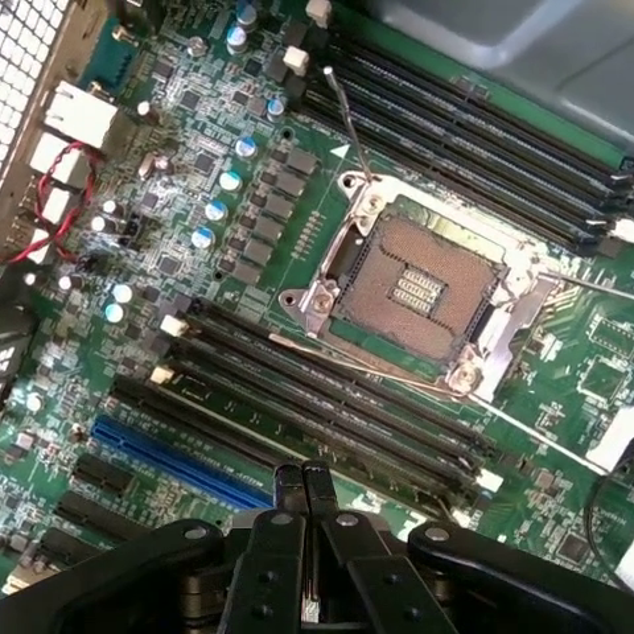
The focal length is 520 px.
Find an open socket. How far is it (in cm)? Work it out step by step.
Pixel: (411, 280)
Opposite edges: (392, 342), (461, 204)
Span in the image = sqrt((461 - 392)^2 + (342 - 204)^2) = 154 px
Actual span: about 6.6 cm
Distance from the camera = focal length * actual span / span in the image = 520 * 6.6 / 154 = 22.3 cm
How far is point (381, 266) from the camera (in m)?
0.221
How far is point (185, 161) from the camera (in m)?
0.221
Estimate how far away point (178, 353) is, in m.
0.216
